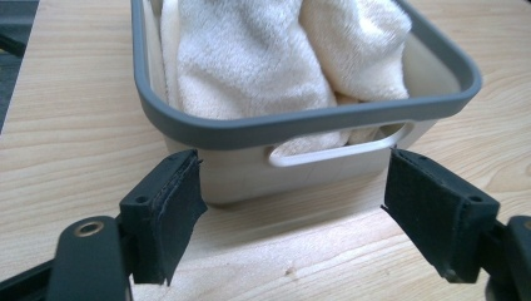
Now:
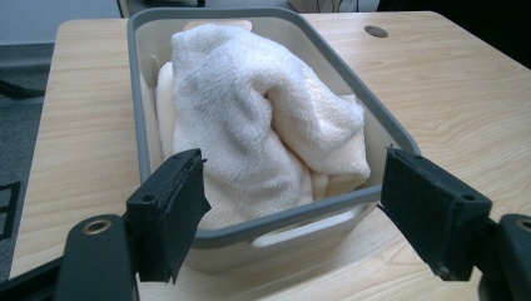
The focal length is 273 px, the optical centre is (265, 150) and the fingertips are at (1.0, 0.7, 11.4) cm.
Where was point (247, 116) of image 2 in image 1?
out of view
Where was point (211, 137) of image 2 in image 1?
[224, 30]
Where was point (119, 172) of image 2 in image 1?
[116, 96]
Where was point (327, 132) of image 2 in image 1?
[368, 31]
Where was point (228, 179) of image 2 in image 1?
[243, 84]
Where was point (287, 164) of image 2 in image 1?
[316, 71]
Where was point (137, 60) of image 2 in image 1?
out of view
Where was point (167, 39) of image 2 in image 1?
out of view
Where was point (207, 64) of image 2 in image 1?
out of view
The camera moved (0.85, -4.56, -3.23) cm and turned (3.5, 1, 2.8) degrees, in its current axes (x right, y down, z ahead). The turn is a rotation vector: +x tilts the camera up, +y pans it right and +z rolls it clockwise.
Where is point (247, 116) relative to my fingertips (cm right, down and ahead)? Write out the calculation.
Same point in image 1: out of view, so can't triangulate
Depth ≈ 16.2 cm
Right of the camera = (x − centre x) × depth ÷ focal length = (247 − 265) × 16.2 ÷ 273 = -1.1 cm
Down from the camera = (y − centre y) × depth ÷ focal length = (116 − 150) × 16.2 ÷ 273 = -2.0 cm
Offset = (right, down, depth) − fingertips = (-1.1, -2.0, 16.2) − (1.0, 0.7, 11.4) = (-2.1, -2.7, 4.8) cm
Between the fingers? no
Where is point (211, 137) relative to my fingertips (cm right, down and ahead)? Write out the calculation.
Same point in image 1: (224, 30)
Lens distortion: small
With the camera's turn undone = (224, 30) rotated by (-3.5, -1, -2.8) degrees = (215, 51)
Parallax in y = 51 − 137 = -86 px
Pixels from centre = 51 − 150 = -99 px
Depth = (focal length × move down − pixels from centre × move ahead) ÷ parallax = (273 × (-4.56) − (-99) × (-3.23)) ÷ (-86) = (-1244.88 − 319.77) ÷ (-86) = -1564.65 ÷ (-86) = 18.2 cm
Right of the camera = (x − centre x) × depth ÷ focal length = (211 − 265) × 18.2 ÷ 273 = -3.6 cm
Down from the camera = (y − centre y) × depth ÷ focal length = (137 − 150) × 18.2 ÷ 273 = -0.9 cm
Offset = (right, down, depth) − fingertips = (-3.6, -0.9, 18.2) − (1.0, 0.7, 11.4) = (-4.6, -1.6, 6.8) cm
Between the fingers? no
